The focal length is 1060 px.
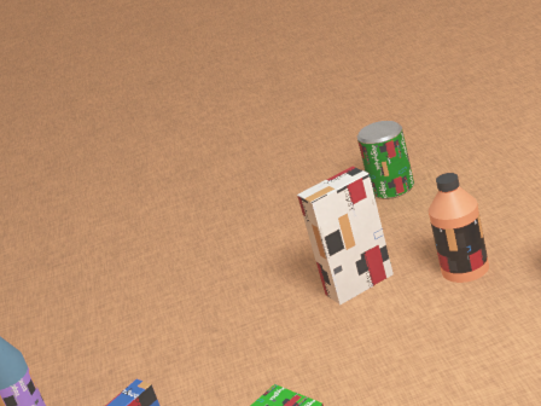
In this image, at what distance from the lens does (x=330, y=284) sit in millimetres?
1491

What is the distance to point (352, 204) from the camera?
1.451 metres

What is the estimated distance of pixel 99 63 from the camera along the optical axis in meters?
2.768

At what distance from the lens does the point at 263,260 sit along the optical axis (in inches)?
65.31

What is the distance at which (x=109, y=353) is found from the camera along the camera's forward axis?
154.0cm

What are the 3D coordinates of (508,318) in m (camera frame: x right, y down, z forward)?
(0.309, 0.149, 1.365)

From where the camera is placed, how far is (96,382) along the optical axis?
4.867 feet

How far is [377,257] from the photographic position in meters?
1.501

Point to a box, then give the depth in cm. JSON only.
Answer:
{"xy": [345, 235], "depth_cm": 146.1}

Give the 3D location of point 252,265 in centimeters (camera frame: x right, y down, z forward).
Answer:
(-2.7, 9.7, 165.5)

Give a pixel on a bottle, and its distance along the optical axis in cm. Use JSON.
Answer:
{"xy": [13, 393], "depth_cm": 132.2}

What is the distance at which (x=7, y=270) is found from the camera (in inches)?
73.28
